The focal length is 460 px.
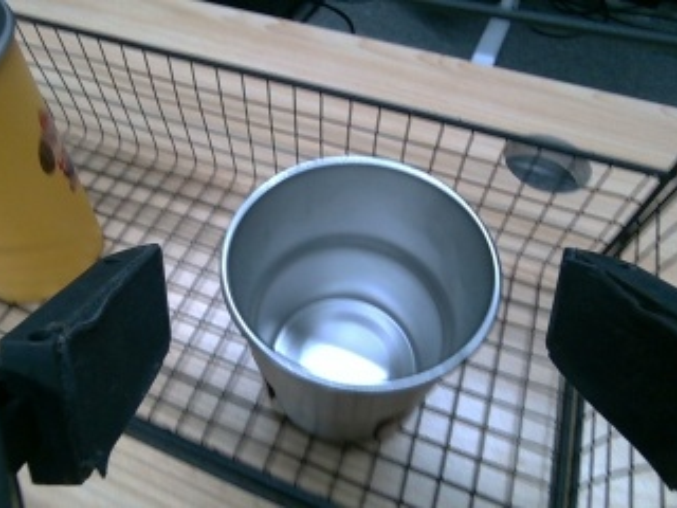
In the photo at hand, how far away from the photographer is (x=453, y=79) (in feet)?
1.054

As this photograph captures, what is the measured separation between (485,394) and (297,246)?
0.101 m

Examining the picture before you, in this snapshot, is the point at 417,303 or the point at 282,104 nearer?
the point at 417,303

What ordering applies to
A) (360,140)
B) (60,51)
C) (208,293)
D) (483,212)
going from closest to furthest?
(208,293) → (483,212) → (360,140) → (60,51)

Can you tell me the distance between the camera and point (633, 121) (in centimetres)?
30.1

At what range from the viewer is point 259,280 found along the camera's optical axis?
16.9 cm

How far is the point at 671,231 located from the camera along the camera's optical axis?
25.0 cm

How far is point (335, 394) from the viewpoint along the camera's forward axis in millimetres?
117

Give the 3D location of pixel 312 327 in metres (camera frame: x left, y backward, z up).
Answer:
(0.012, -0.207, -0.033)

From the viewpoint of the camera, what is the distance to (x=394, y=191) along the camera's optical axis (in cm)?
15.9

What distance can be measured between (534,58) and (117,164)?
1482 millimetres

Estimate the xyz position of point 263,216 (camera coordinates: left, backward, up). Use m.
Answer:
(0.025, -0.152, 0.012)

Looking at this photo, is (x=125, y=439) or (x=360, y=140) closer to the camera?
(x=125, y=439)

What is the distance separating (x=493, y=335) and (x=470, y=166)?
0.109m

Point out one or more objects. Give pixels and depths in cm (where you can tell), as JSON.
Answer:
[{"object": "plain silver steel cup", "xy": [358, 291], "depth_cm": 20.4}, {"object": "black wire basket", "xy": [612, 191]}]

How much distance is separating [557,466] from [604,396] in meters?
0.121

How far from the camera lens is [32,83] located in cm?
16.2

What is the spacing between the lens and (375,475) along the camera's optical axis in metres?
0.177
